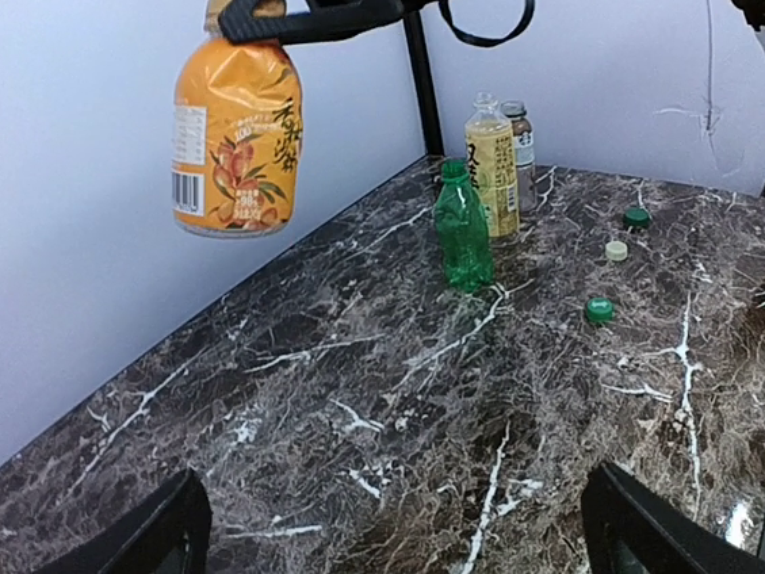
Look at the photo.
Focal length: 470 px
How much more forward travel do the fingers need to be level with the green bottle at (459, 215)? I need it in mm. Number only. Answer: 421
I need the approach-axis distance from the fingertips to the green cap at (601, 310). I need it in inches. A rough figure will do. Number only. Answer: 13
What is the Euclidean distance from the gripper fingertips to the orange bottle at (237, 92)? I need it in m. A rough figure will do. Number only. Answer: 0.17
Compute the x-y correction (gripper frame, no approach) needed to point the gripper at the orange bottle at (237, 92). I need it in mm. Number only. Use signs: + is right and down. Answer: [-69, -74]
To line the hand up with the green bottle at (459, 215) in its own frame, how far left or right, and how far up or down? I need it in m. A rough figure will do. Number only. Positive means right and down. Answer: [+0.08, +0.09]
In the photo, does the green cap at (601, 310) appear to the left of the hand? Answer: nope
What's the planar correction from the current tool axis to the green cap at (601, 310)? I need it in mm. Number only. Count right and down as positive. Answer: [+228, +160]
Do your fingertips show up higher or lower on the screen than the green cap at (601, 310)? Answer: lower
